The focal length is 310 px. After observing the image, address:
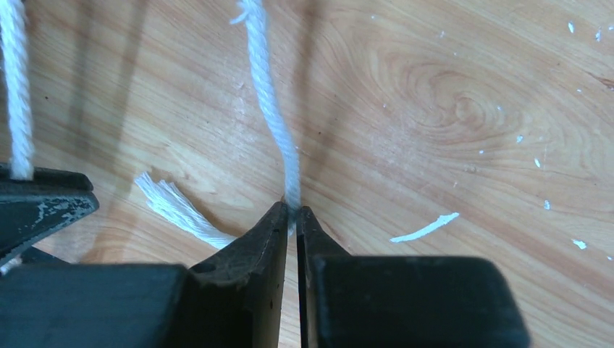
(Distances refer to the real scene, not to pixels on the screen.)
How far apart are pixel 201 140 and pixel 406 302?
13.2cm

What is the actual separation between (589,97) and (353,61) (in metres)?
0.10

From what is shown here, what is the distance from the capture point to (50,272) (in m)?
0.03

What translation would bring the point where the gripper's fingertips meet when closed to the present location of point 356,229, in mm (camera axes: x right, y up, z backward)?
(32, -10, -2)

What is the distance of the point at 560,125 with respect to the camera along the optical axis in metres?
0.13

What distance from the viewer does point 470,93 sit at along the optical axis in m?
0.13

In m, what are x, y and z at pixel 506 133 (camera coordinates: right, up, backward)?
(0.088, 0.017, -0.133)

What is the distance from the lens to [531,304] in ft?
0.51

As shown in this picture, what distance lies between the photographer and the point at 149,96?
0.14 meters

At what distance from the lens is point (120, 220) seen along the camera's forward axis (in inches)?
6.37

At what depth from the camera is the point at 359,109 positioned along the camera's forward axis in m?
0.14

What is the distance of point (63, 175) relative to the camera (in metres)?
0.13

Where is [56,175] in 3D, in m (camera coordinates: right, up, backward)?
(-0.104, -0.001, -0.129)

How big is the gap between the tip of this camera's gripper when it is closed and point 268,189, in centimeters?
1.5

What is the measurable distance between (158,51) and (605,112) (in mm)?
191

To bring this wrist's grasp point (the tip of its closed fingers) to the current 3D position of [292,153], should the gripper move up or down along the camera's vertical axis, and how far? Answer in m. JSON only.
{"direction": "up", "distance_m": 0.027}

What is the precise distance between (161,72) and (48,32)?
5.3cm

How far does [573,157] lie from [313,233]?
0.398ft

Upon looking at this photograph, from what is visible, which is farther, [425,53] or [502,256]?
[502,256]

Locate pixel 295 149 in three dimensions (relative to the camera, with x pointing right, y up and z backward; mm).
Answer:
(-4, 10, -143)

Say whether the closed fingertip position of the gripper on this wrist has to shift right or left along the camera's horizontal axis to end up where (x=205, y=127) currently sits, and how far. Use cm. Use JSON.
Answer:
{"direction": "left", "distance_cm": 4.0}

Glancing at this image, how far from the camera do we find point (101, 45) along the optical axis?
138mm

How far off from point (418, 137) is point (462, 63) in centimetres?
3.4
